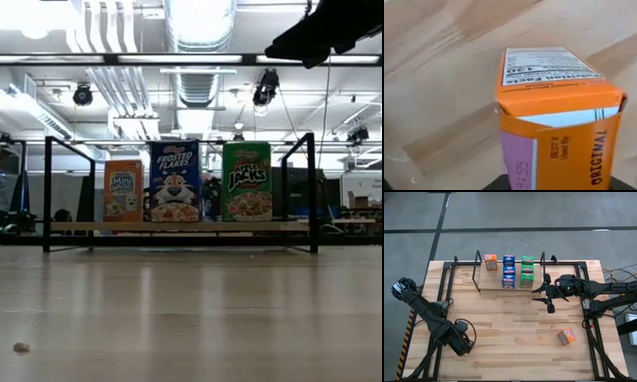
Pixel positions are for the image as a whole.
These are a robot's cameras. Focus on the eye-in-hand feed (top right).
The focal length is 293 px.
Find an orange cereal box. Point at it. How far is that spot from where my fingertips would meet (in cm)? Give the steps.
Where the fingertips would meet: pixel (556, 187), depth ≈ 11.0 cm
Orange cereal box: pixel (556, 159), depth ≈ 8.7 cm
Ahead = object depth − fingertip depth = 8.7 − 11.0 = -2.3 cm
Right of the fingertips ≈ -0.2 cm
Down from the fingertips ≈ -1.2 cm
Straight-line distance = √(ahead² + right² + down²) = √((-2.3)² + (-0.2)² + (-1.2)²) = 2.6 cm
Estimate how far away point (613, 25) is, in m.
0.195
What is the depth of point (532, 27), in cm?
19.2
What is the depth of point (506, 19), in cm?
18.9
